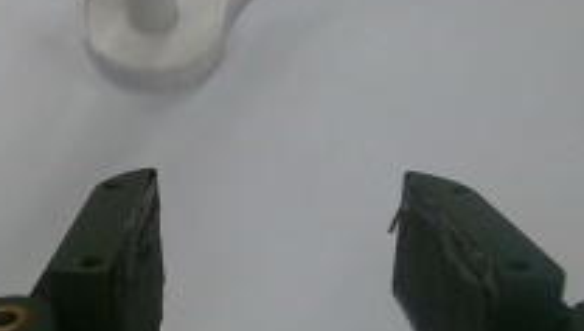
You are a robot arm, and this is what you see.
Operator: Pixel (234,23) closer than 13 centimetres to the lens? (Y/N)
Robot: N
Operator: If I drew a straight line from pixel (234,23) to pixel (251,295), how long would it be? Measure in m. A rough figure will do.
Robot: Approximately 0.12 metres.
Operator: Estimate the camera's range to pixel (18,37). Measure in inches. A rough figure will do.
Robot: Approximately 10 inches.
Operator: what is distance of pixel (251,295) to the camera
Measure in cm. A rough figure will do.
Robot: Its depth is about 21 centimetres.
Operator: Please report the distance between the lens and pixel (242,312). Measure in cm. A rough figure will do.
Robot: The camera is 21 centimetres from pixel (242,312).
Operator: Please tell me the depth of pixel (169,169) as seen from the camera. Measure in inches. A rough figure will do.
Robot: 9 inches.
